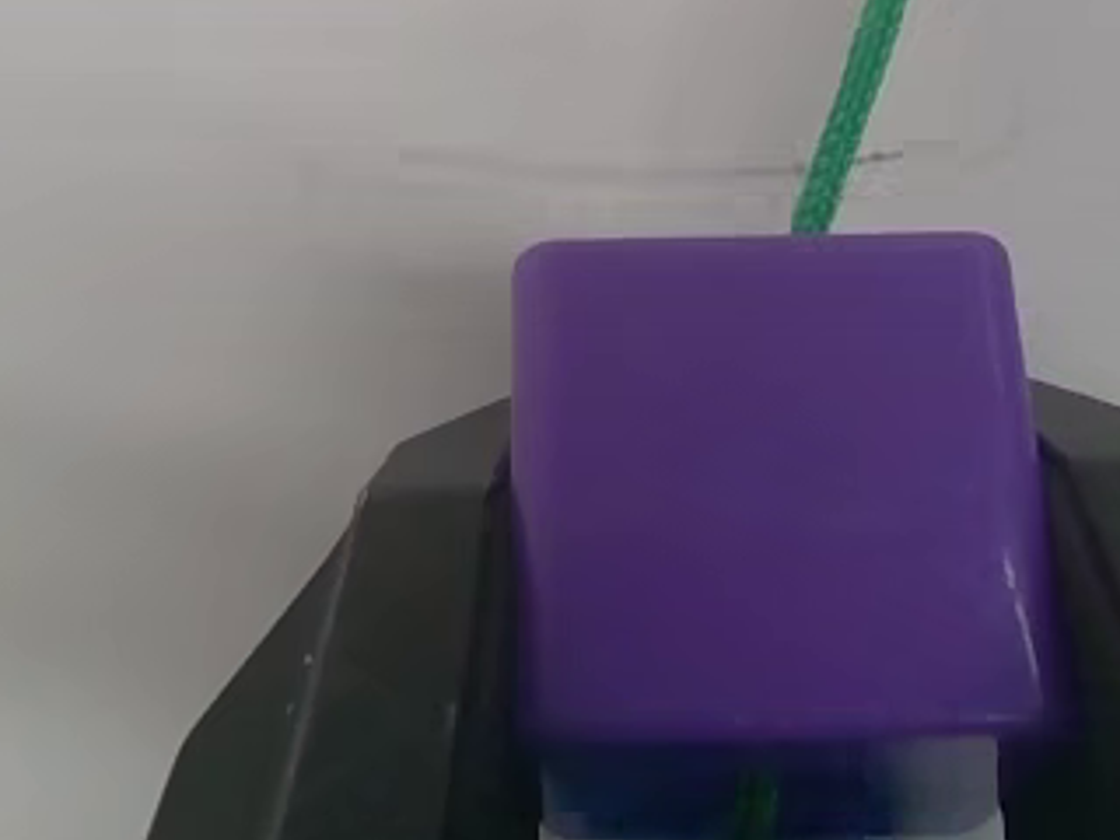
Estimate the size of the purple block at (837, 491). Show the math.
Real span ≈ 2.8 cm
Edges: (516, 498), (1037, 487)
Span in pixels = √((1037 − 516)² + (498 − 487)²) = 521 px
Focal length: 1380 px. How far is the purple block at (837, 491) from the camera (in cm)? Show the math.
Depth = focal length × real span ÷ span in pixels = 1380 × 2.8 ÷ 521 = 7.4 cm
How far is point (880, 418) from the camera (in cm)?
7.3
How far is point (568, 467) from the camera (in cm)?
7.3
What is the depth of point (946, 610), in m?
0.069
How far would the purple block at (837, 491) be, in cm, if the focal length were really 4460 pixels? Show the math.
Depth = focal length × real span ÷ span in pixels = 4460 × 2.8 ÷ 521 = 24.0 cm
